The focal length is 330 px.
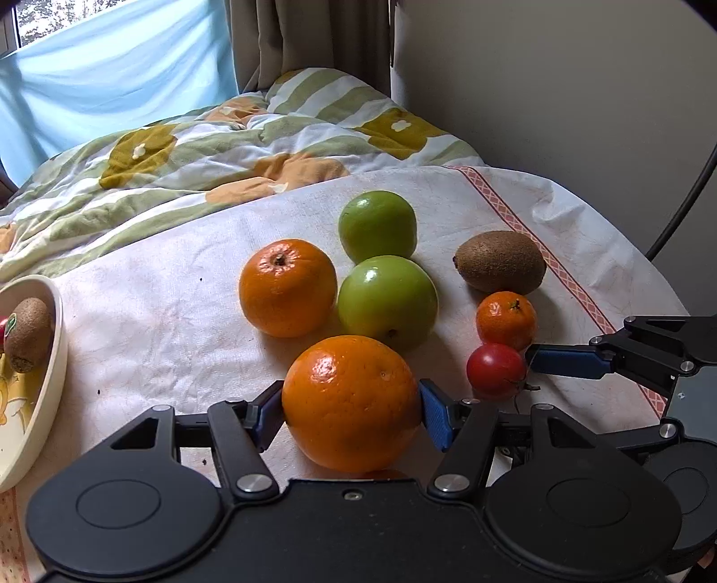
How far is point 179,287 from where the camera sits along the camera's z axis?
0.23 metres

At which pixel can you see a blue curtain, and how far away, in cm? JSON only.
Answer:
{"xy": [111, 81], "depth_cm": 82.8}

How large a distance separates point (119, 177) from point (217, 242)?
692 millimetres

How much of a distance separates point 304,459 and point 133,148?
0.94 m

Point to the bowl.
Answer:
[49, 381]

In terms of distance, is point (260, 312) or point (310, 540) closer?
point (310, 540)

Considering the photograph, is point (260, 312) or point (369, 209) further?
point (369, 209)

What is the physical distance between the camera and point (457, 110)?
915 mm

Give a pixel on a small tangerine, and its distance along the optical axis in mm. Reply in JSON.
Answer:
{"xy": [507, 319], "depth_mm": 178}

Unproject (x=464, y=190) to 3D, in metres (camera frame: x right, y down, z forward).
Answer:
(0.108, -0.117, 0.297)

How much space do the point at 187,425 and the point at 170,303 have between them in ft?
0.51

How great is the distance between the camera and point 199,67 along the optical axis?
3.230ft

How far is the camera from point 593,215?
0.23 meters

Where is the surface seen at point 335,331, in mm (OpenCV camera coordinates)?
(-11, 12, 202)

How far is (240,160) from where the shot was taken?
655 mm

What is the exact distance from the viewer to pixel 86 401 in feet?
0.54

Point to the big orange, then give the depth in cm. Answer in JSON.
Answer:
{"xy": [351, 402], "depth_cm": 11.7}

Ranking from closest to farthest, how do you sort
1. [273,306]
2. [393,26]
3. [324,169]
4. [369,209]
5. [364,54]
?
[273,306], [369,209], [324,169], [393,26], [364,54]

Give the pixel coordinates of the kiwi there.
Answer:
(28, 334)

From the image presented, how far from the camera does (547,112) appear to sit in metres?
0.61

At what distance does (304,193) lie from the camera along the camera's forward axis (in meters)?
0.30

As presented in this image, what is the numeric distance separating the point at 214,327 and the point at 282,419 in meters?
0.10
